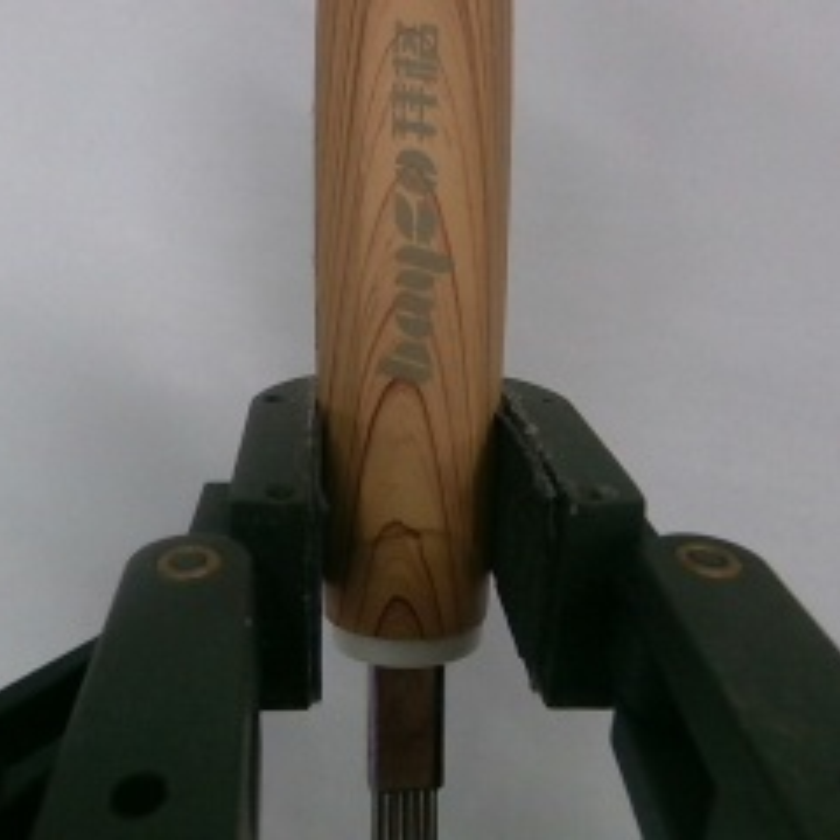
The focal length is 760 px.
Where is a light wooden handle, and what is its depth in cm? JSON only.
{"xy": [414, 54], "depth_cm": 8.3}
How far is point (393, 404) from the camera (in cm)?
8.8
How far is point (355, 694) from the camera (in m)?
0.142
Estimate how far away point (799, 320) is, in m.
0.141
